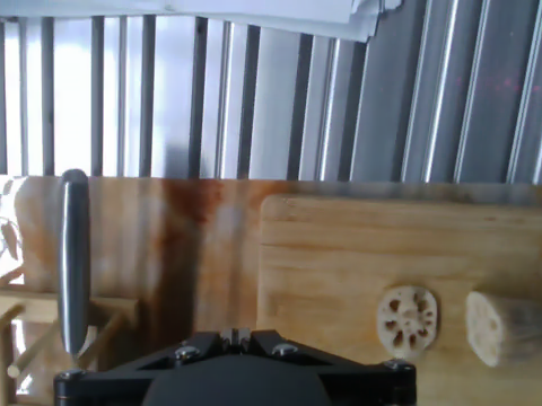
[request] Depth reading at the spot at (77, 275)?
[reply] 32.9 centimeters.
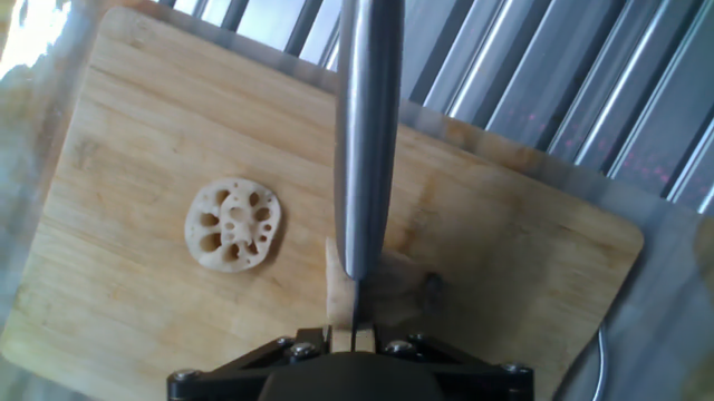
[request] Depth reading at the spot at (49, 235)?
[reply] 31.0 centimeters.
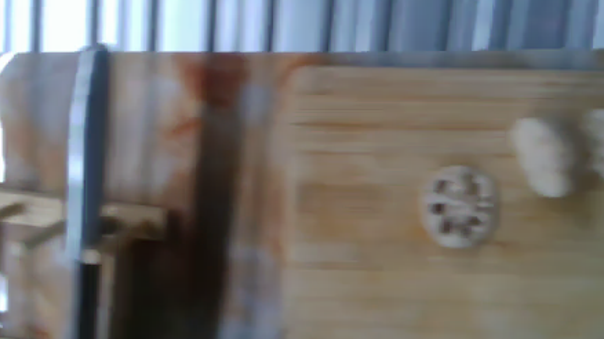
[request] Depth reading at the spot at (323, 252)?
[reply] 42.8 centimeters.
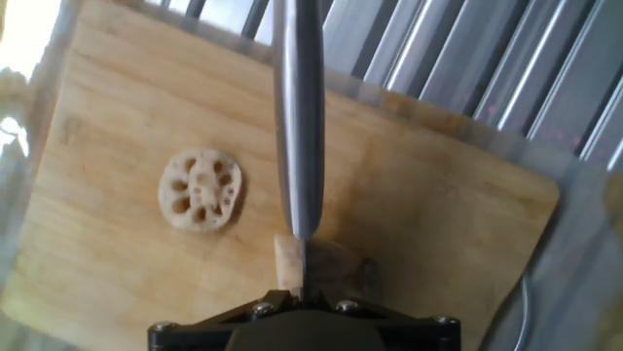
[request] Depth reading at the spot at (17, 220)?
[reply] 33.1 centimeters.
